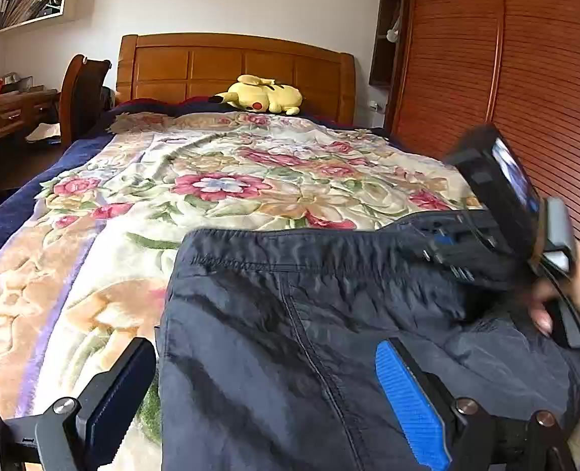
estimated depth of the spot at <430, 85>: 131 centimeters
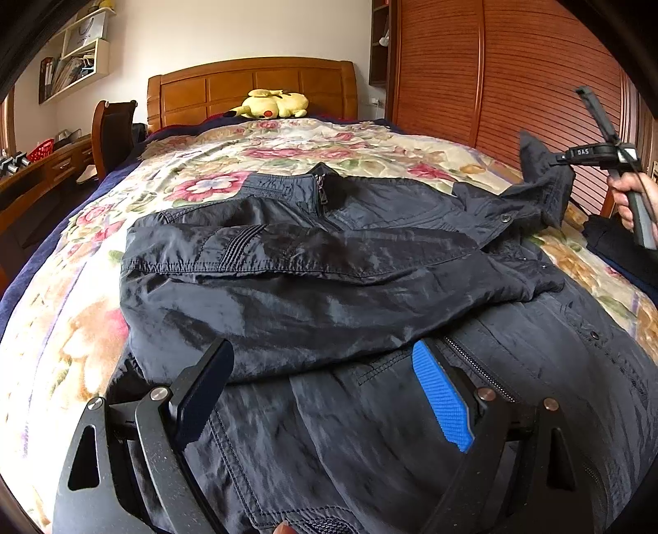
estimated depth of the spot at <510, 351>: 16 centimeters
